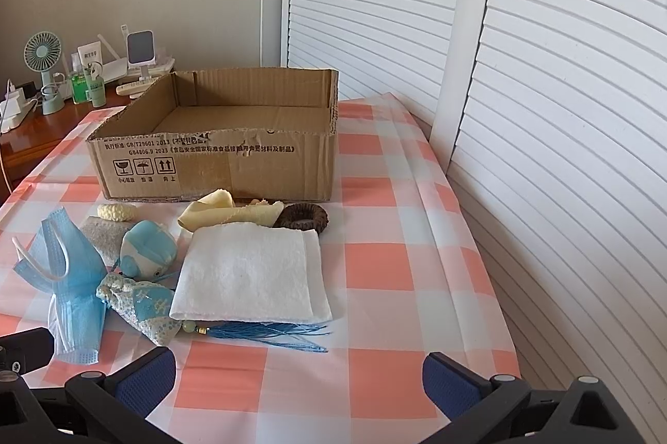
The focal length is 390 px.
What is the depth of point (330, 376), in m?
0.248
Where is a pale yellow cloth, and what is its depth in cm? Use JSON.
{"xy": [226, 215], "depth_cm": 33.2}
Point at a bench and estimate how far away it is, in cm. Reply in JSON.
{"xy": [396, 282], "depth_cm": 31.1}
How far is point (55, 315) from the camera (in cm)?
27.8
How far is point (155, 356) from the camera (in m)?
0.119
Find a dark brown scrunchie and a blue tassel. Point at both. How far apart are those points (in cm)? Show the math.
Dark brown scrunchie: pixel (303, 217), depth ≈ 36.8 cm
Blue tassel: pixel (272, 331), depth ≈ 27.6 cm
Gap in the image plane ≈ 9.6 cm
Depth gap = 36.8 − 27.6 = 9.2 cm
Distance = √(gap in the image plane² + depth gap²) = √(9.6² + 9.2²) = 13.3 cm
